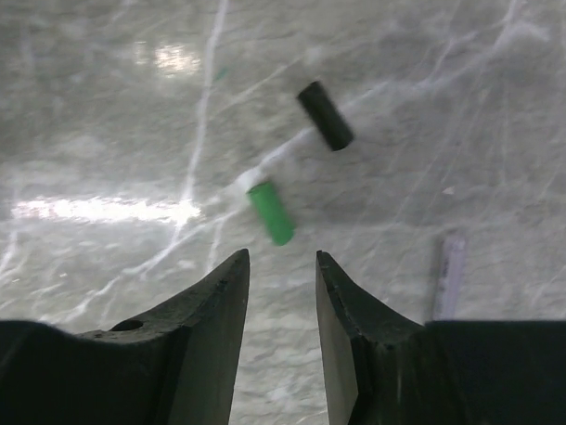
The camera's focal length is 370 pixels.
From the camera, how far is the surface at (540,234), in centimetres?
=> Maybe 19.3 cm.
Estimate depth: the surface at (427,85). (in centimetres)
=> I'd estimate 16.3 cm.
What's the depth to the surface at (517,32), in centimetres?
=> 15.5 cm from the camera.
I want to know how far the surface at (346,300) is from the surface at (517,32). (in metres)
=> About 0.147 m, straight-line.
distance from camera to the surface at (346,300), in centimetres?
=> Depth: 9.1 cm.
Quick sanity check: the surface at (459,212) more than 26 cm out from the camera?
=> No.
